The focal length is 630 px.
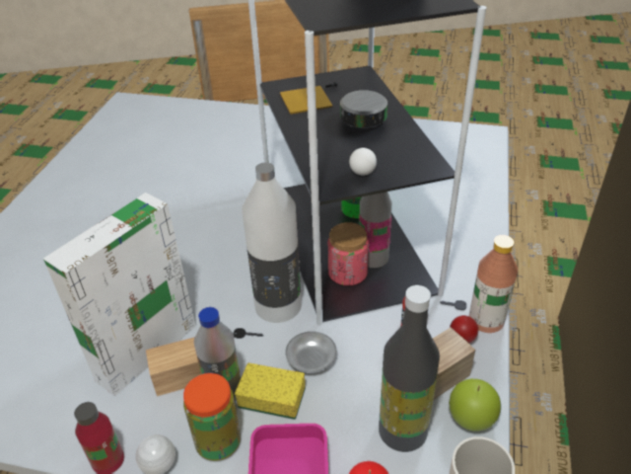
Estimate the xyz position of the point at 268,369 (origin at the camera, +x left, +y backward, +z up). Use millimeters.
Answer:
(76, -1016, -215)

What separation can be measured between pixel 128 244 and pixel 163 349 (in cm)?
20.4

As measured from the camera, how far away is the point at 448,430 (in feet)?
3.18

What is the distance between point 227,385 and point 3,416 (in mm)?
405

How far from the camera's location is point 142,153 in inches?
62.43

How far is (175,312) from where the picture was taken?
107.8 centimetres

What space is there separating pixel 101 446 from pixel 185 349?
20.4cm

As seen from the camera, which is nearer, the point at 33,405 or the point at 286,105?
the point at 33,405

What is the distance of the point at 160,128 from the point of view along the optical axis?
1.68 metres

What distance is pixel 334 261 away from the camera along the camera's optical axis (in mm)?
1169

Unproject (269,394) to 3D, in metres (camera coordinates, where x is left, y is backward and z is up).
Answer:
(0.072, -0.980, -0.246)

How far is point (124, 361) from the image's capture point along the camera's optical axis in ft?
3.35

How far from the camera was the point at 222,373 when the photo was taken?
961mm

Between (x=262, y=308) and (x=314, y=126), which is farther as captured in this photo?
(x=262, y=308)

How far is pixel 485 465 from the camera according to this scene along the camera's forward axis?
2.885 ft

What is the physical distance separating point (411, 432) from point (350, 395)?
0.14 metres

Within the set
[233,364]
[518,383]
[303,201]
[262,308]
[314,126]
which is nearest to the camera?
[314,126]
